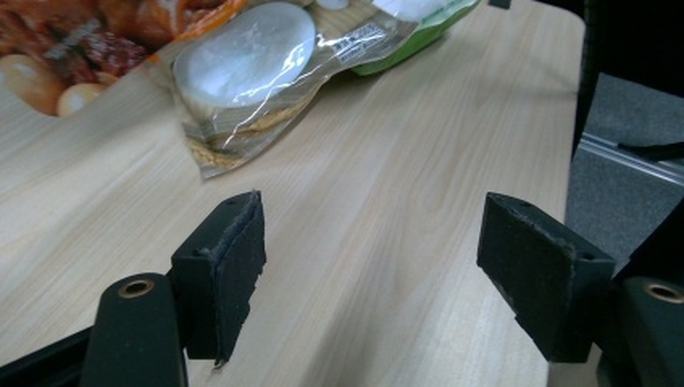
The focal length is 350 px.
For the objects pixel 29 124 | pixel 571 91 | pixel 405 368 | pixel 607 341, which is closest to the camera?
pixel 607 341

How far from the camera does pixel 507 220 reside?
8.9 centimetres

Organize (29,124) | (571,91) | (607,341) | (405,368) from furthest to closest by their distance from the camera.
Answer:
(571,91), (29,124), (405,368), (607,341)

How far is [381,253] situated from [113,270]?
0.126 m

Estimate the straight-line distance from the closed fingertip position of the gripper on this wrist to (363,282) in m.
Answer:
0.064

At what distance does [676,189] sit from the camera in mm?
1093

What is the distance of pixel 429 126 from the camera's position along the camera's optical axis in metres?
0.233

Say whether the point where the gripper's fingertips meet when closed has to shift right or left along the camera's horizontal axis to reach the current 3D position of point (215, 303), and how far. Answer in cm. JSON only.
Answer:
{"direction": "left", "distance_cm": 3.5}

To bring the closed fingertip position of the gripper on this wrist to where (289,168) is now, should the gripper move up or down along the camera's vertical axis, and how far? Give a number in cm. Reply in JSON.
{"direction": "up", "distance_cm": 2.2}

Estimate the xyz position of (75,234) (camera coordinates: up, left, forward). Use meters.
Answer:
(-0.020, 0.130, 0.169)

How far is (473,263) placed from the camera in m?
0.177

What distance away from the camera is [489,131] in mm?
236

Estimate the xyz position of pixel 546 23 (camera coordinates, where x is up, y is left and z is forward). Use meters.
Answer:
(0.162, -0.194, 0.330)

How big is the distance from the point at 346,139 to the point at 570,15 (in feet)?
0.954

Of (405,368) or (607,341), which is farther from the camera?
(405,368)

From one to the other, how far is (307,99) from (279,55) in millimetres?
30

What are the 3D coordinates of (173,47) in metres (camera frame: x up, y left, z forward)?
(0.099, 0.114, 0.235)

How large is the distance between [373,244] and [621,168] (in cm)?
130.8

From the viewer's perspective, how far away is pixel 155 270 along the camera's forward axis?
6.38 inches

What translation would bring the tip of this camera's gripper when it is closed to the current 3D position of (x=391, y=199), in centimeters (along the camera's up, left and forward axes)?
(0.4, -1.8, 8.3)

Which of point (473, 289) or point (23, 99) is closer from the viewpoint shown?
point (473, 289)

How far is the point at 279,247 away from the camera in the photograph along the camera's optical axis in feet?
0.571

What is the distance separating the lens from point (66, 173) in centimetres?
18.9

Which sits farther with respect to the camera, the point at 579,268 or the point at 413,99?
the point at 413,99

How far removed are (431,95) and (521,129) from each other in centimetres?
6.6

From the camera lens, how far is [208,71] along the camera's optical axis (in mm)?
208
